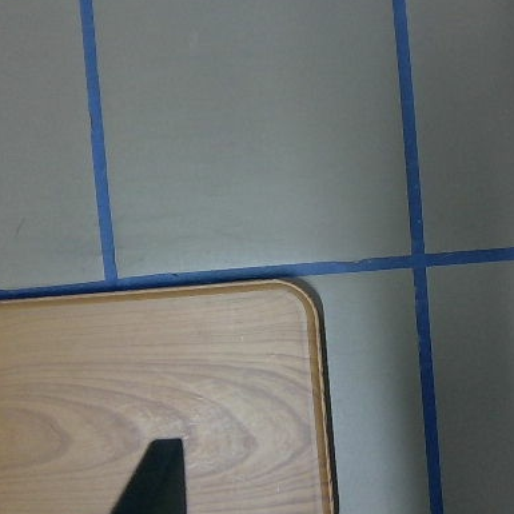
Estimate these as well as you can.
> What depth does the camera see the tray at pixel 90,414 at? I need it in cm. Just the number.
49.4
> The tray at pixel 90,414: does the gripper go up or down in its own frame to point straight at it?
down
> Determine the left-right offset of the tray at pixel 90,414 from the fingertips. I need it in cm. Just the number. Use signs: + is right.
-19.8
